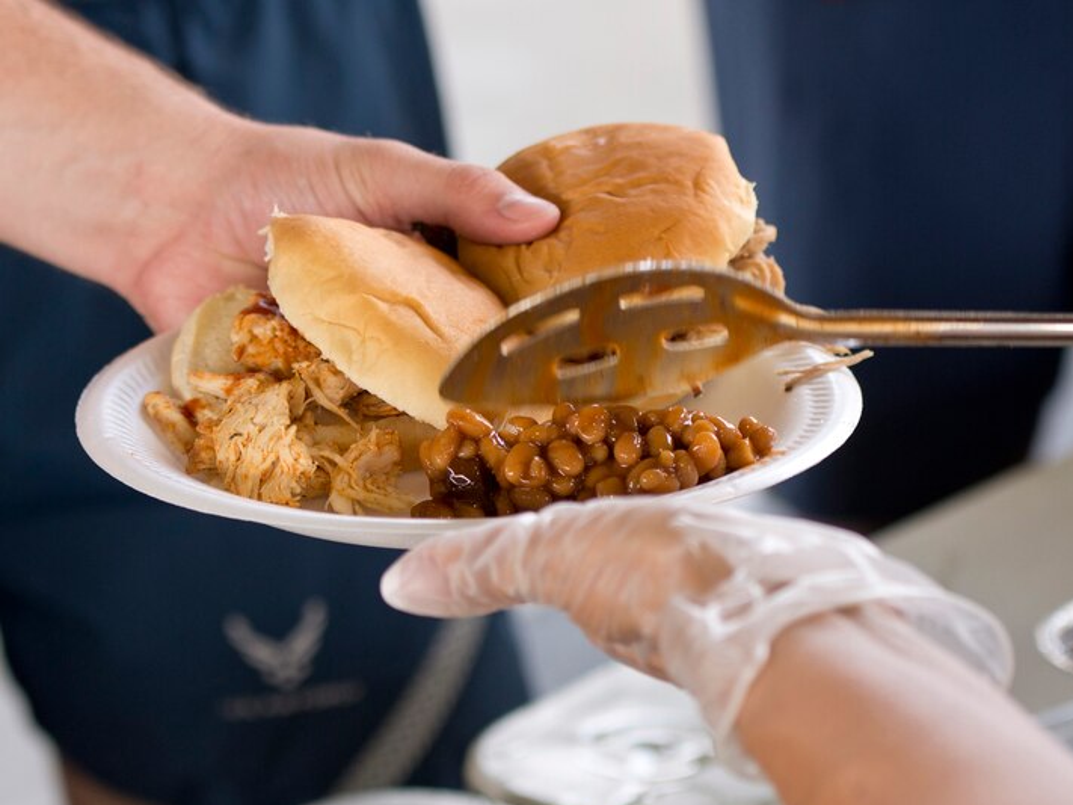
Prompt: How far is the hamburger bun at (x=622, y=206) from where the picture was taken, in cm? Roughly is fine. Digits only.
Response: 89

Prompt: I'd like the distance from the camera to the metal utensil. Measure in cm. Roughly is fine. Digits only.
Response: 78

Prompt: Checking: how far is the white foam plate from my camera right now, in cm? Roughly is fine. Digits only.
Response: 90

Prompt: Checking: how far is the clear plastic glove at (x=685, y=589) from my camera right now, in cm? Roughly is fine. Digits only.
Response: 69

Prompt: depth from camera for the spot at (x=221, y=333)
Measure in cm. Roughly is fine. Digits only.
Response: 92

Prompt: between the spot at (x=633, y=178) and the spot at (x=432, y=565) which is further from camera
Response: spot at (x=633, y=178)

